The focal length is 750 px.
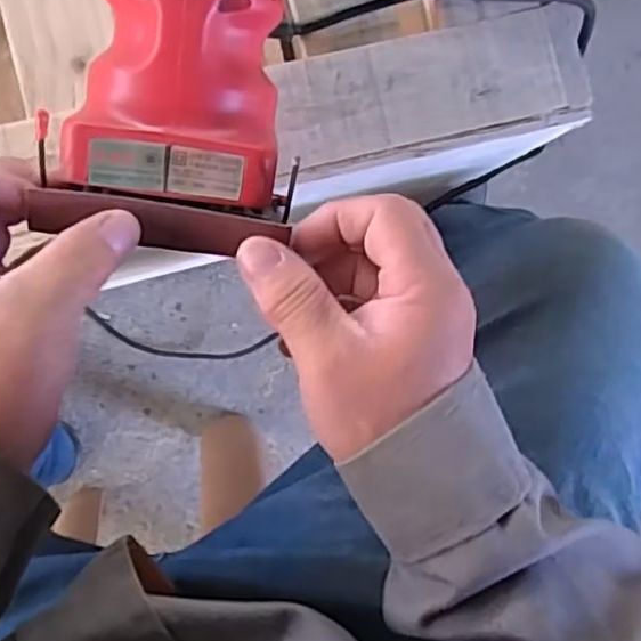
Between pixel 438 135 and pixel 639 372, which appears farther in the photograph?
pixel 639 372

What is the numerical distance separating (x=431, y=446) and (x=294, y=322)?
0.071 m

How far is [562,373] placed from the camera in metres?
0.467

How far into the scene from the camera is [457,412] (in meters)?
0.290

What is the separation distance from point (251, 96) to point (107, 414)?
699mm

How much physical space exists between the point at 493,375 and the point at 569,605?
19.5 cm

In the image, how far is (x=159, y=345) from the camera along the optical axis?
95.8 cm

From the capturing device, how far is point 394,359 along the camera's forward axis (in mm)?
288

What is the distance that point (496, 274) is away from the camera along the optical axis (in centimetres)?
53.1

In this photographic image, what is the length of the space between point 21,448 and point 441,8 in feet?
1.089

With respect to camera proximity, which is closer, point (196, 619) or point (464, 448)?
point (464, 448)

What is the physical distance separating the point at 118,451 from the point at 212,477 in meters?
0.179

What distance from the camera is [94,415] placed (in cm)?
95.9

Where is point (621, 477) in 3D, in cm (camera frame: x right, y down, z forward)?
(18.0, 9.4, 46.4)

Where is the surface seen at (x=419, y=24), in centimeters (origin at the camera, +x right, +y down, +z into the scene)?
(5.9, -17.7, 44.5)

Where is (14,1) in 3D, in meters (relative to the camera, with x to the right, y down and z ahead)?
(-0.176, -0.183, 0.418)

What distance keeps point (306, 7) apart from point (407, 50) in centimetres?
6.8

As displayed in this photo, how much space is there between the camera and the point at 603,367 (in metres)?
0.470

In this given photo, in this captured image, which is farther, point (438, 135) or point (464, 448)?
point (438, 135)

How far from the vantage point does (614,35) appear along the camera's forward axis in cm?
103.3

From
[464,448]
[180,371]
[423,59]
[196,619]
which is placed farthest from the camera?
[180,371]

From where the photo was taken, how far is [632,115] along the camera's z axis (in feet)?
3.423

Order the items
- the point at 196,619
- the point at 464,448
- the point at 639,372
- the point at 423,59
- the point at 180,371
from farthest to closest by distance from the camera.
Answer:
the point at 180,371 → the point at 639,372 → the point at 423,59 → the point at 196,619 → the point at 464,448
